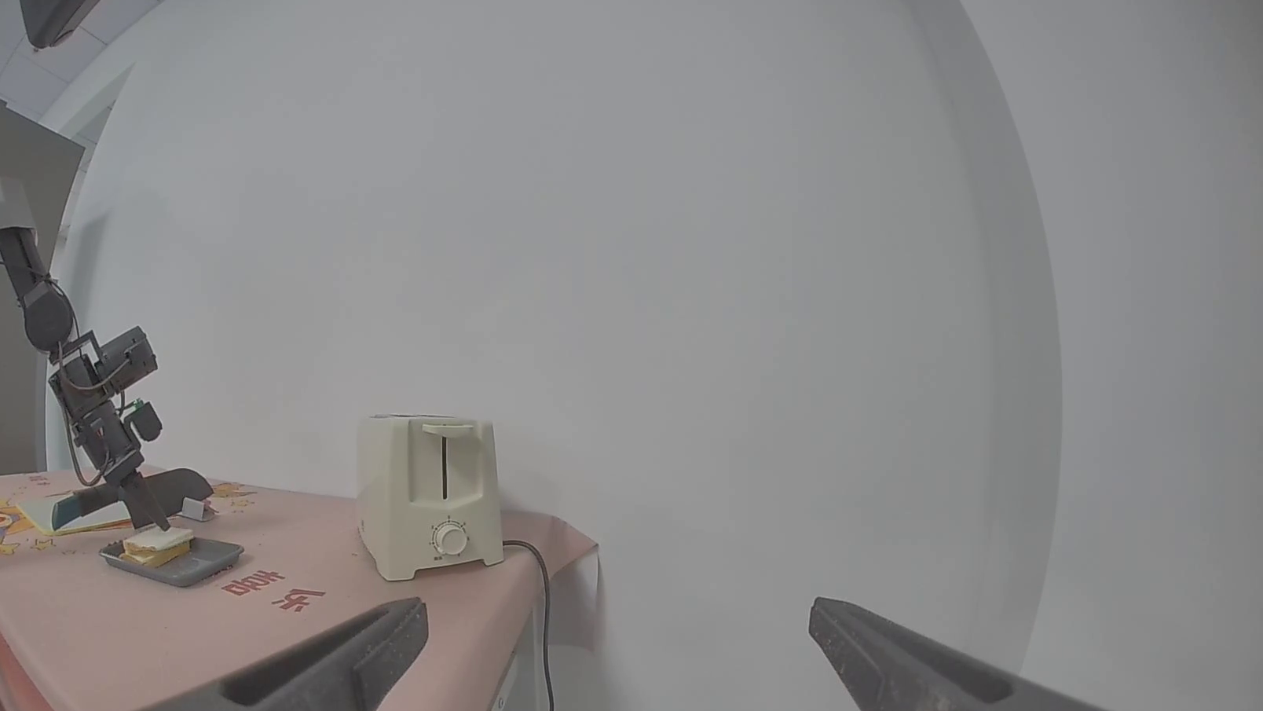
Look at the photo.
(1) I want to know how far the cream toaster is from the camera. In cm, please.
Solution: 39.0 cm
